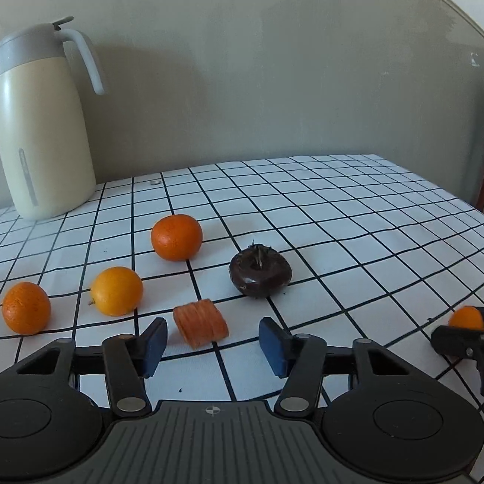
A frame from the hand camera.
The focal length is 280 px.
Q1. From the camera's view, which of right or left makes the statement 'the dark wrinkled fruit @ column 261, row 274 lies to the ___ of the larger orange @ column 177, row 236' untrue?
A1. left

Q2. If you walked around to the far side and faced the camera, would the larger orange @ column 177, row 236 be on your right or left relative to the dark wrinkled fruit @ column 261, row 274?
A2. right

